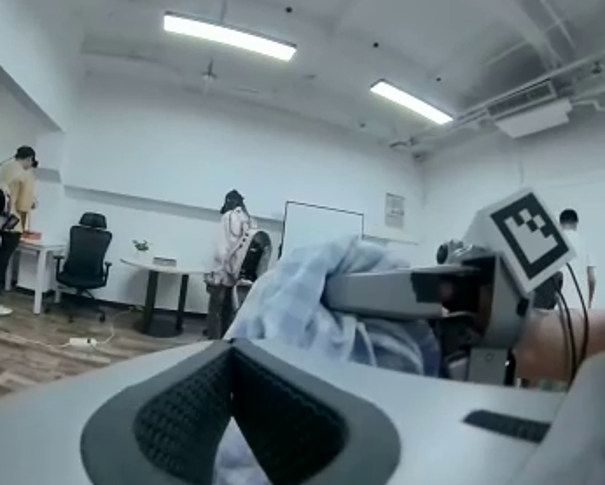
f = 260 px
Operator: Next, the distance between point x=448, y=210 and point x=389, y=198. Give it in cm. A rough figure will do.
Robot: The actual distance between point x=448, y=210 and point x=389, y=198 is close to 92 centimeters.
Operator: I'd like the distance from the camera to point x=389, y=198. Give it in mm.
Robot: Looking through the camera, point x=389, y=198 is about 4125 millimeters away.
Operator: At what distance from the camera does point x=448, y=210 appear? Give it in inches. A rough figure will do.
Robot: Point x=448, y=210 has a depth from the camera of 155 inches.
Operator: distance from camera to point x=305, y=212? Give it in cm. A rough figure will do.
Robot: In camera coordinates, point x=305, y=212 has a depth of 320 centimeters.
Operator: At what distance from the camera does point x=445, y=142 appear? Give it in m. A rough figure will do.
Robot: From where the picture was taken, point x=445, y=142 is about 3.97 meters away.
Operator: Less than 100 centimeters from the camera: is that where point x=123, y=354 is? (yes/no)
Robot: no
